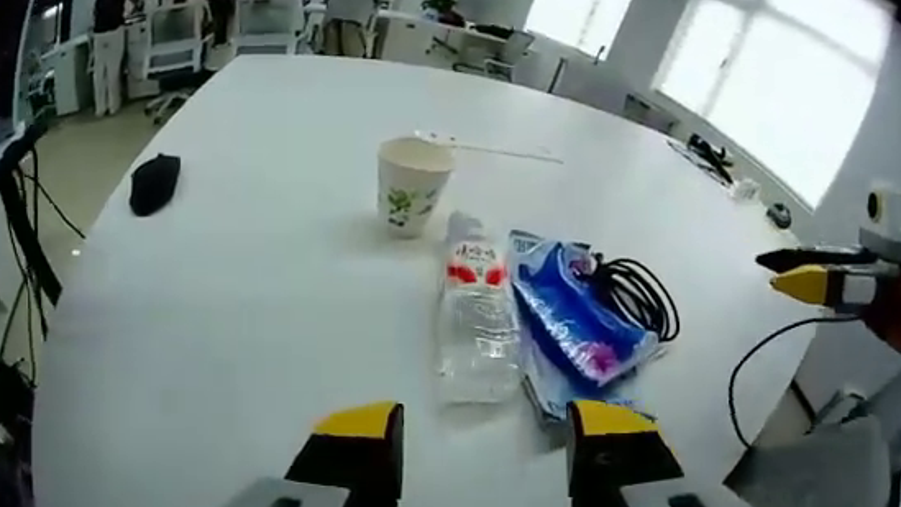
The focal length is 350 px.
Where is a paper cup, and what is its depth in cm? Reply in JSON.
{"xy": [407, 184], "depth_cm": 29.5}
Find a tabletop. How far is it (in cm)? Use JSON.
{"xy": [245, 337], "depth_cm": 20.2}
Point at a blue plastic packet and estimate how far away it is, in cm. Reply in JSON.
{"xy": [573, 309], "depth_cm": 29.2}
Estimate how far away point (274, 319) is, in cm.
22.4
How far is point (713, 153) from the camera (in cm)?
144.0
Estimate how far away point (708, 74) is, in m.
2.09
